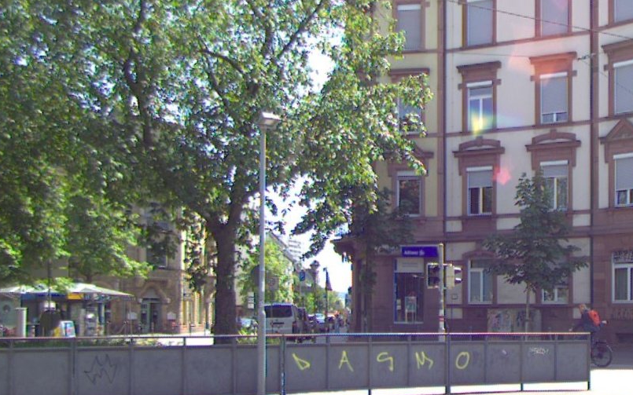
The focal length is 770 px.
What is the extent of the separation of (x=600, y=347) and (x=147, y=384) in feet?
49.5

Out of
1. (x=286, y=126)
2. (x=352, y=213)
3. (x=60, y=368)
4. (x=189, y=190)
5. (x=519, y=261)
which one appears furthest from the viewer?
(x=352, y=213)

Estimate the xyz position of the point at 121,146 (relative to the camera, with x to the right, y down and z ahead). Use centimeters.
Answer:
(-440, -107, 1945)

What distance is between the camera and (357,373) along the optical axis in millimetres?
12229

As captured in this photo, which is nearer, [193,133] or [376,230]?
[193,133]

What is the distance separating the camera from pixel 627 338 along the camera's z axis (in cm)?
2848

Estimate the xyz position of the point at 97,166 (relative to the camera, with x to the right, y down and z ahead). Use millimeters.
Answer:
(-4861, -623, 19163)

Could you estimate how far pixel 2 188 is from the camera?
67.3 feet

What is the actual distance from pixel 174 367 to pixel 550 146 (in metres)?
24.0

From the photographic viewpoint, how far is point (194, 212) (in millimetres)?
21918

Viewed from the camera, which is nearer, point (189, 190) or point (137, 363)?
point (137, 363)

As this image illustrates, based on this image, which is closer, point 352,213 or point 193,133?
point 193,133

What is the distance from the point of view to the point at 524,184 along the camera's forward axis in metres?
32.2

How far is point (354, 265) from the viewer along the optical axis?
3614 centimetres

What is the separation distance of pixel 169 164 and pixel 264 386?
9.19 m

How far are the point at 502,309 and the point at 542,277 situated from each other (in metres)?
5.13

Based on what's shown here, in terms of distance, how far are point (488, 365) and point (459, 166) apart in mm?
21702

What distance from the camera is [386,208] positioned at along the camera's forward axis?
102 ft

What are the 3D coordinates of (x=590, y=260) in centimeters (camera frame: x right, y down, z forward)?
(1107, 234, 3016)

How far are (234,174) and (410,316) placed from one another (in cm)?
1705

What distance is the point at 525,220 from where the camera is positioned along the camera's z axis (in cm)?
2712

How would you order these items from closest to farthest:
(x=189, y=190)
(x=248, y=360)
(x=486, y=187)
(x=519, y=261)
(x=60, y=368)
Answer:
1. (x=60, y=368)
2. (x=248, y=360)
3. (x=189, y=190)
4. (x=519, y=261)
5. (x=486, y=187)

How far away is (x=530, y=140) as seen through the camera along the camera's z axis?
32.1m
